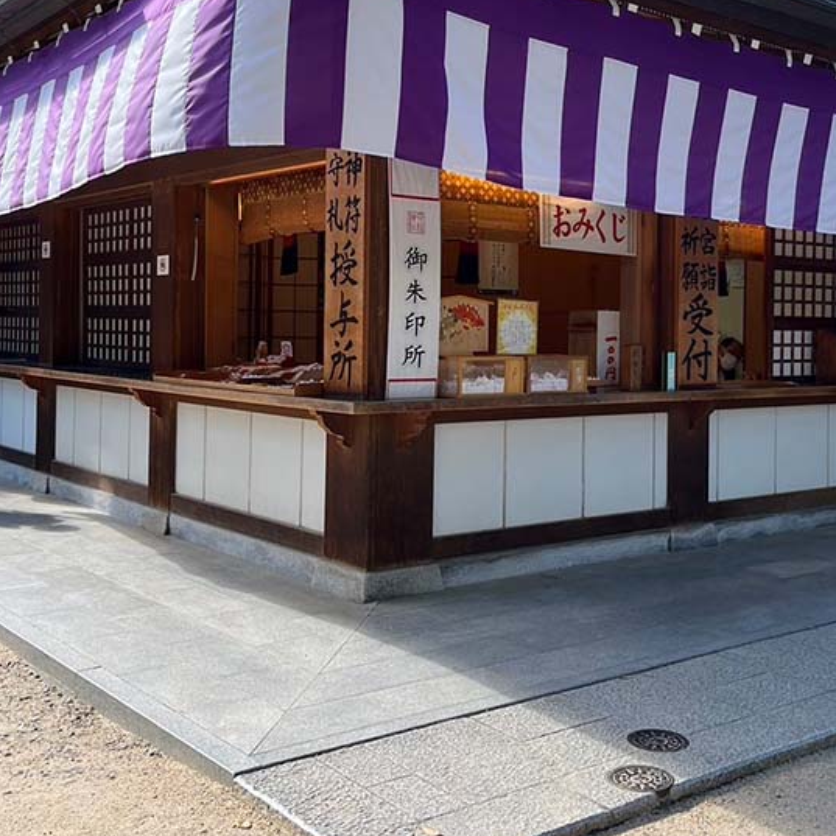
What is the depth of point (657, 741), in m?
4.379
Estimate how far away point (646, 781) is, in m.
3.992
